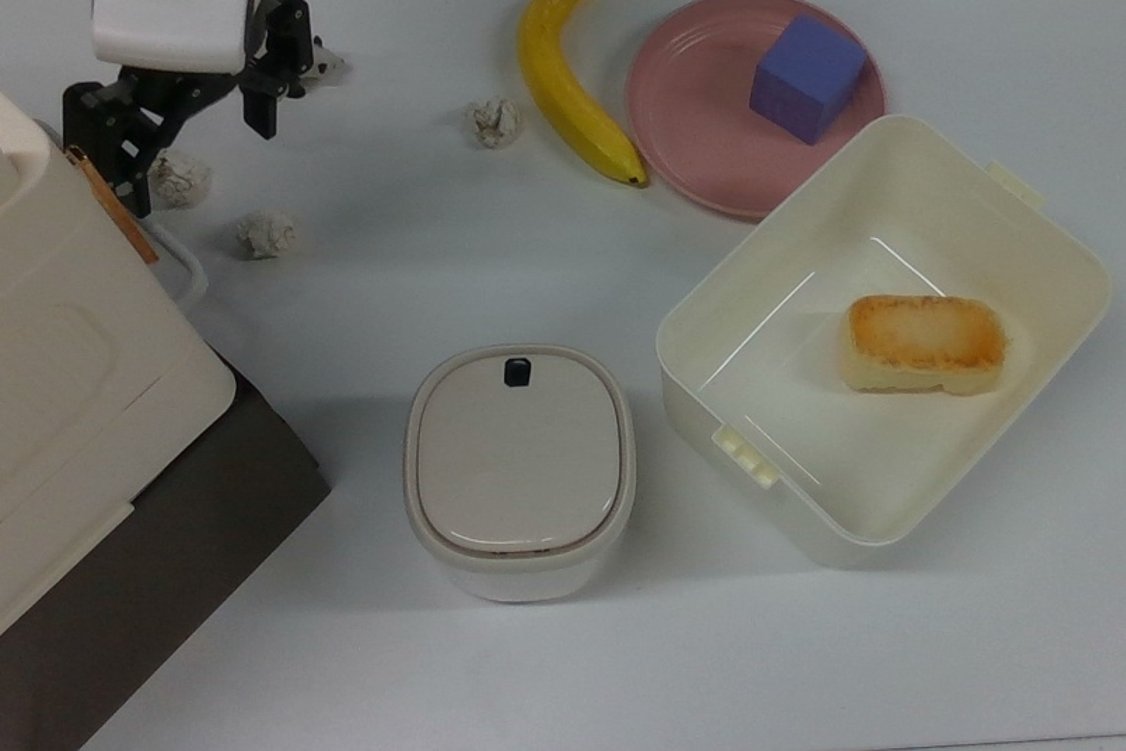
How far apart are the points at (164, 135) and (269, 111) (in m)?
0.088
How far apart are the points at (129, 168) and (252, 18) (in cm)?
11.7
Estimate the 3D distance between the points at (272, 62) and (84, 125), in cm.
13.0
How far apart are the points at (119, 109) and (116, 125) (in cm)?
1.1
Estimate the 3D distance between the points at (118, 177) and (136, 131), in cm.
2.9
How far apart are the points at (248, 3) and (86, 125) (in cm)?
12.5
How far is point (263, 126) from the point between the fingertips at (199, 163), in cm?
4.4
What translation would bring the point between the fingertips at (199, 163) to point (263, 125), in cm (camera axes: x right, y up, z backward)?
3.4, 2.4, -1.6
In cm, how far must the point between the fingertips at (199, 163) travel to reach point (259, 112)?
4.6
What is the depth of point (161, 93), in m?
0.653
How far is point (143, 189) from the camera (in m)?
0.699
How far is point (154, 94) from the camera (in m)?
0.649
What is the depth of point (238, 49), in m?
0.560
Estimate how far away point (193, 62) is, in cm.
55.4
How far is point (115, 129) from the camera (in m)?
0.640
